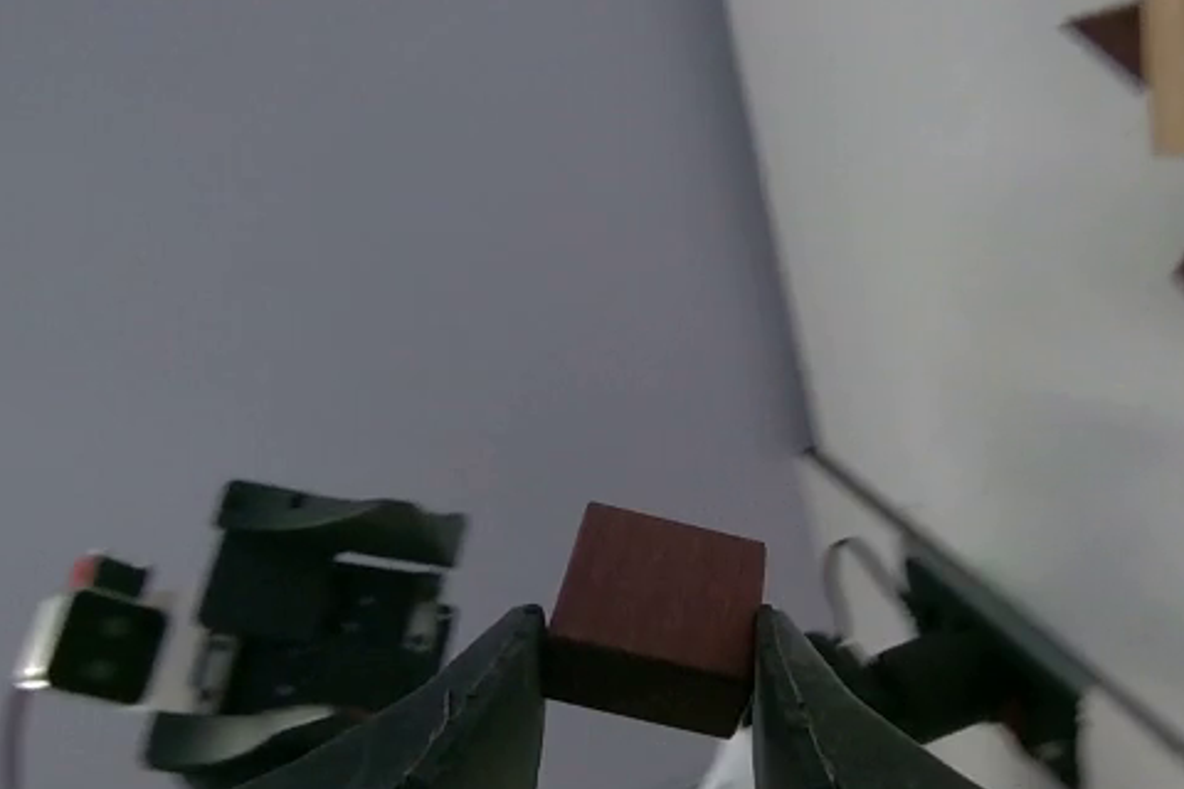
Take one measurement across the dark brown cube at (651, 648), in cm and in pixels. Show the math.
True size: about 3.1 cm
Opposite edges: (635, 719), (680, 525)
Size in pixels = sqrt((680 - 635)^2 + (719 - 525)^2) = 199 px
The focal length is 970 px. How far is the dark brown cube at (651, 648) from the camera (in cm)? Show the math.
Depth = focal length * true size / size in pixels = 970 * 3.1 / 199 = 15.1 cm
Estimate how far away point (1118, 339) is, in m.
0.38
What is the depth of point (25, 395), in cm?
69.2
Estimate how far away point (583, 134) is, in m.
0.72
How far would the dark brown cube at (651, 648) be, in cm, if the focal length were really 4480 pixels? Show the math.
Depth = focal length * true size / size in pixels = 4480 * 3.1 / 199 = 69.8 cm
